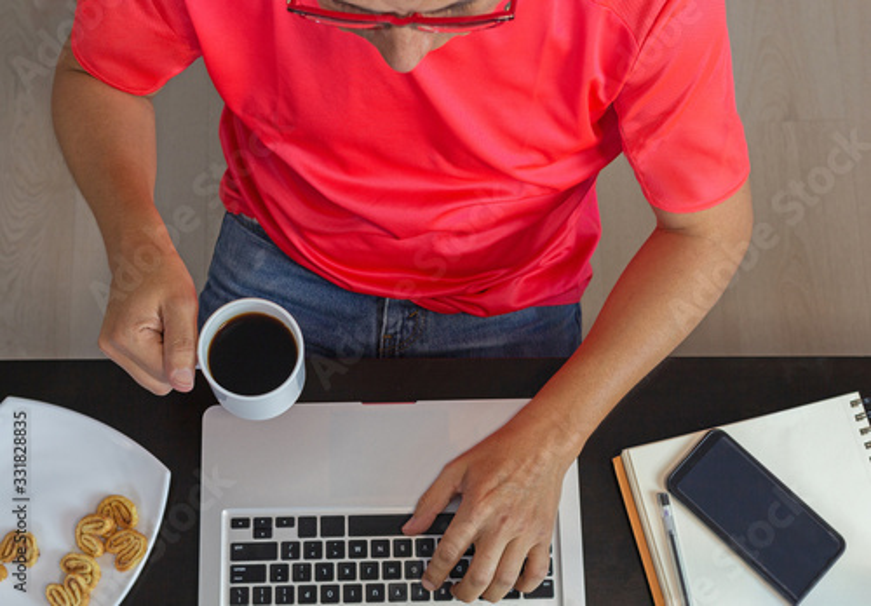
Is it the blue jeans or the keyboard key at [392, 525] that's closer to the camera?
the keyboard key
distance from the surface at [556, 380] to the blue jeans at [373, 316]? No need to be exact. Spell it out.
twenty-five centimetres
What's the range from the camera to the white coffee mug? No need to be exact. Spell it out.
one hundred one centimetres
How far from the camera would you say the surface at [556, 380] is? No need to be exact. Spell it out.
one hundred ten centimetres
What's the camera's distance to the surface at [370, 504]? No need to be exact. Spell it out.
one hundred seven centimetres
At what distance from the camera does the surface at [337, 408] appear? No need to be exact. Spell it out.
one hundred ten centimetres
